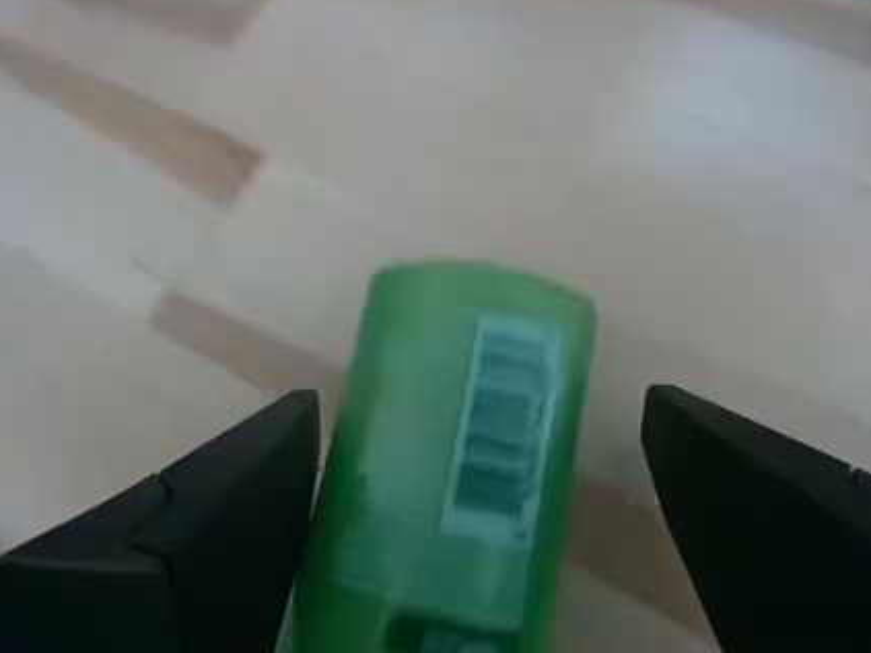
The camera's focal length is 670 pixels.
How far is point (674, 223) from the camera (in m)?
0.136
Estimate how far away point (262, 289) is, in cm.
13.8
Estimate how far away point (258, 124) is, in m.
0.155
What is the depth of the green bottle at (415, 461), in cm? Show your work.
Physical size ≈ 3.6 cm
Edge pixels: (331, 448), (571, 487)
Size in the image = √((571 - 331)² + (487 - 448)²) = 243 px
Distance = focal length · physical size / size in the image = 670 · 3.6 / 243 = 9.9 cm
